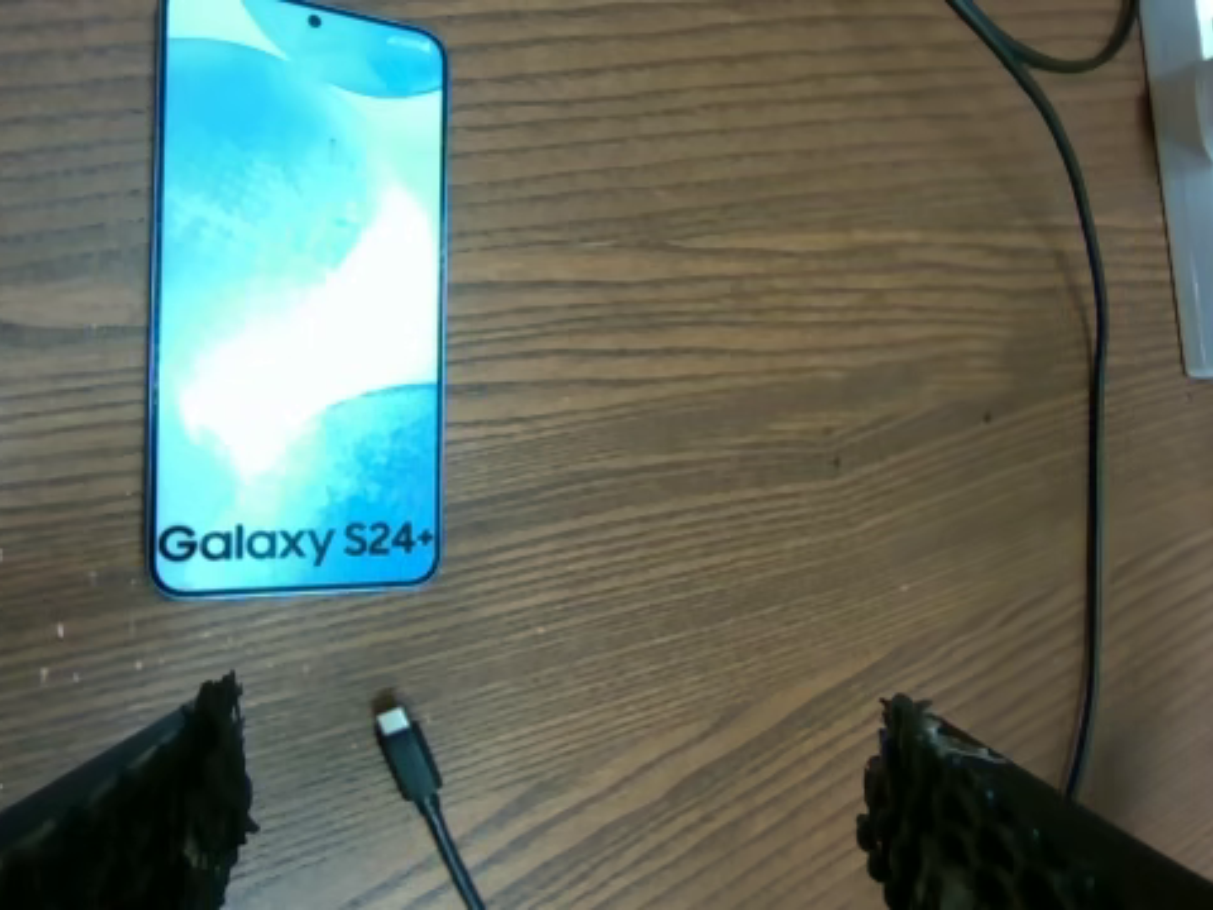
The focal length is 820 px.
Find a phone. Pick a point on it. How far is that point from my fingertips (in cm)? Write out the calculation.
Where the fingertips would meet: pixel (562, 748), depth ≈ 9.5 cm
Phone: pixel (296, 395), depth ≈ 21.8 cm
Forward = object depth - fingertip depth = 21.8 - 9.5 = 12.3 cm
Right of the fingertips ≈ -7.2 cm
Down from the fingertips ≈ -5.0 cm
Straight-line distance = √(forward² + right² + down²) = √(12.3² + (-7.2)² + (-5.0)²) = 15.1 cm
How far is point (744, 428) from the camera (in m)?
0.290
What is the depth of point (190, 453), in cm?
20.7
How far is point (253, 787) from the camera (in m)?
0.217
